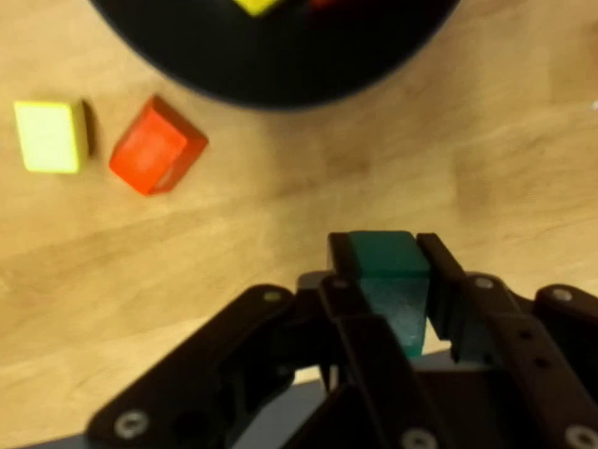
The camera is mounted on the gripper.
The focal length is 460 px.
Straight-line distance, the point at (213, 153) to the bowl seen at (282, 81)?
3.0 inches

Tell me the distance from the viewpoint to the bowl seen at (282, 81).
8.4 inches

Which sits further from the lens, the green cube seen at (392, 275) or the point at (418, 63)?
the point at (418, 63)

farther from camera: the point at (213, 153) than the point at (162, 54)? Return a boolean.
true

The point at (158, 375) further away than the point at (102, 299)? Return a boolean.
false

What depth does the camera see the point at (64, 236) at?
11.5 inches

